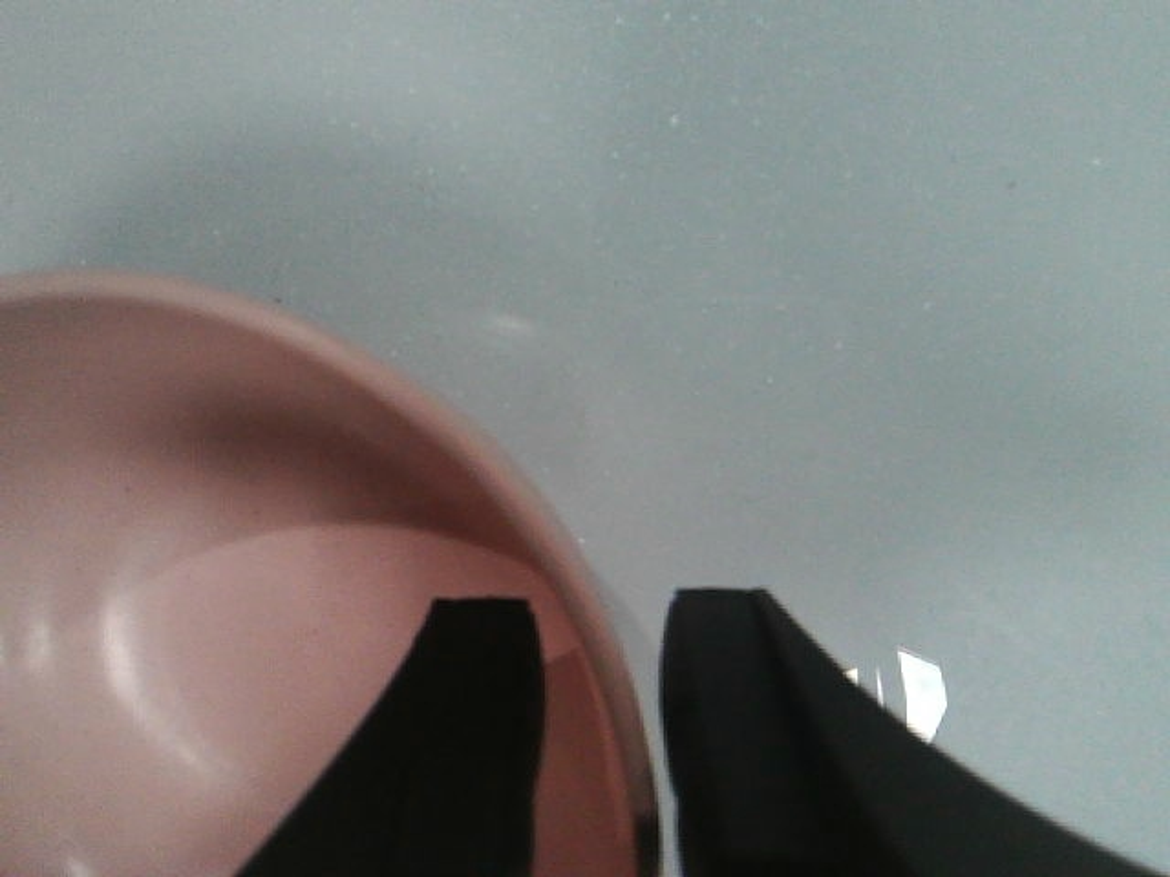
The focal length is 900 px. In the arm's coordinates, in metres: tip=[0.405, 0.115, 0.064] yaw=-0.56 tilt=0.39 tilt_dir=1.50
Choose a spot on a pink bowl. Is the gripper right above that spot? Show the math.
Pink bowl: pixel (242, 510)
Where the gripper would land: (602, 664)
Offset right in the picture ≈ -0.063 m
Offset up in the picture ≈ 0.017 m
Picture right, in the arm's axes = (cos(yaw), sin(yaw)) = (cos(-0.56), sin(-0.56)) = (0.847, -0.531)
Picture up, in the arm's axes = (-sin(yaw), cos(yaw)) = (0.531, 0.847)
Move = offset right * picture right + offset up * picture up = -0.063 * (0.847, -0.531) + 0.017 * (0.531, 0.847) = (-0.044, 0.048) m
Goal = tip + move = (0.405, 0.115) + (-0.044, 0.048) = (0.361, 0.163) m
Distance to move = sqrt((-0.044)^2 + 0.048^2) = 0.065 m
Lined up (within 0.02 m)? 0.065 >= 0.02, so no
